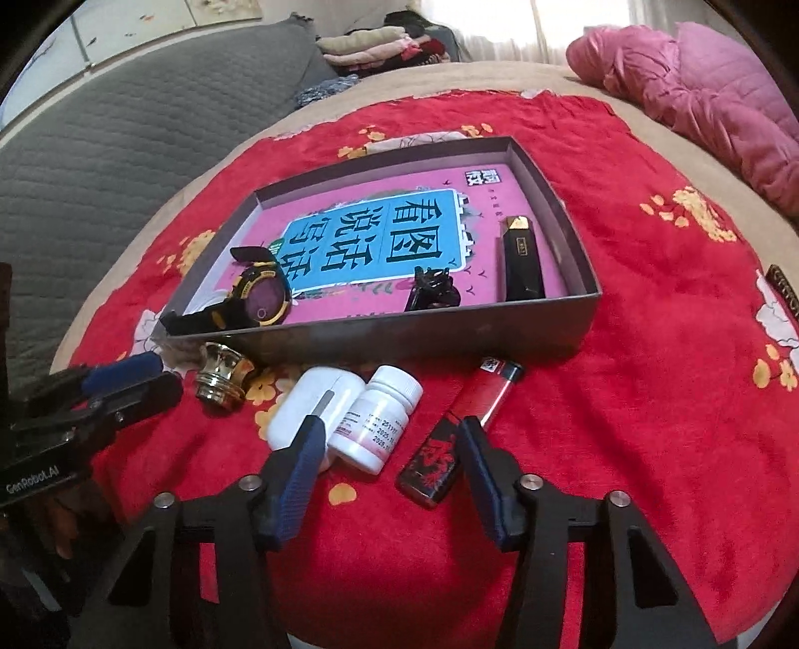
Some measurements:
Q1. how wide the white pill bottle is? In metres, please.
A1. Approximately 0.026 m.

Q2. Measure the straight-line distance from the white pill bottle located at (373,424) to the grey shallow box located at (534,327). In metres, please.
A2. The distance is about 0.084 m.

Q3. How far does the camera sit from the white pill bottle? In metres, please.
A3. Depth: 0.127 m.

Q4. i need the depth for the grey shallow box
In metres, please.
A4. About 0.131 m.

